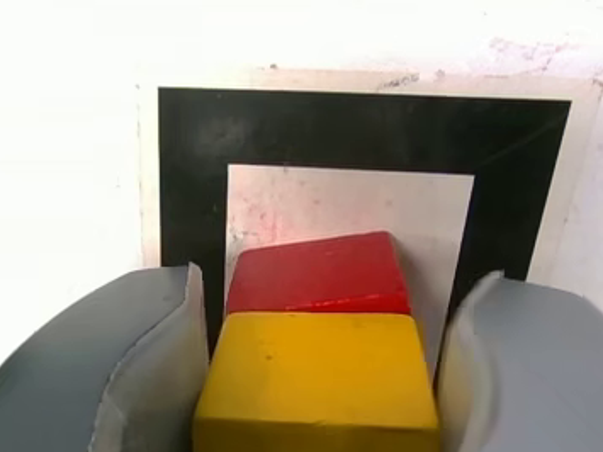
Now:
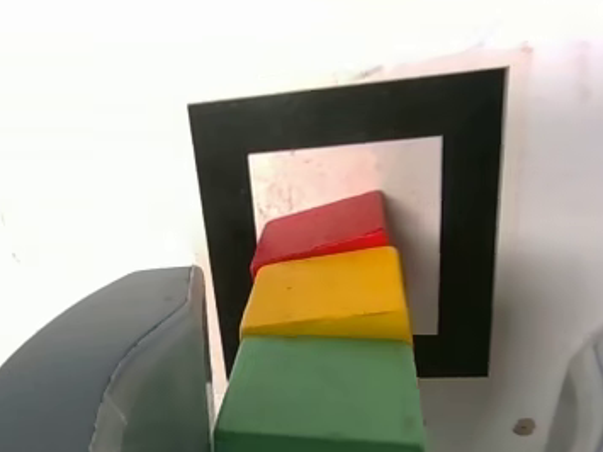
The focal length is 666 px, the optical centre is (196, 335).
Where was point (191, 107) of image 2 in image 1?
[162, 91]
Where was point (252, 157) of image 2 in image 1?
[233, 168]
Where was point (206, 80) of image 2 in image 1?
[187, 59]
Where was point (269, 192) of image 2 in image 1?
[248, 215]
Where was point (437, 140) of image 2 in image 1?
[467, 180]
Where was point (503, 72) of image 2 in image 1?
[564, 106]
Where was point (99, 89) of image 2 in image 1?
[43, 49]
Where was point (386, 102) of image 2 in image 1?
[414, 123]
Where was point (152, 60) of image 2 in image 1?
[118, 21]
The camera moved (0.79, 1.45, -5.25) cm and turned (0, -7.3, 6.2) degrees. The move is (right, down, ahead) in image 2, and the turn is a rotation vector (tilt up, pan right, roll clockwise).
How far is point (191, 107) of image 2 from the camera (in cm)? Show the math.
In image 1: (162, 91)
Lens distortion: small
Corrected for the turn = (162, 91) rotated by (0, 7.3, -6.2) degrees = (221, 92)
Parallax in x = 221 - 191 = 30 px
Pixels from centre = 221 - 196 = 25 px
Depth = (focal length * move right - pixels from centre * move ahead) / parallax = (666 * 0.79 - 25 * (-5.25)) / 30 = (526.14 - (-131.25)) / 30 = 657.39 / 30 = 21.9 cm
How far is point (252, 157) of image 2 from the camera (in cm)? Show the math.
In image 1: (233, 168)
Lens distortion: small
Corrected for the turn = (233, 168) rotated by (0, 7.3, -6.2) degrees = (300, 158)
Parallax in x = 300 - 252 = 48 px
Pixels from centre = 300 - 196 = 104 px
Depth = (focal length * move right - pixels from centre * move ahead) / parallax = (666 * 0.79 - 104 * (-5.25)) / 48 = (526.14 - (-546)) / 48 = 1072.14 / 48 = 22.3 cm
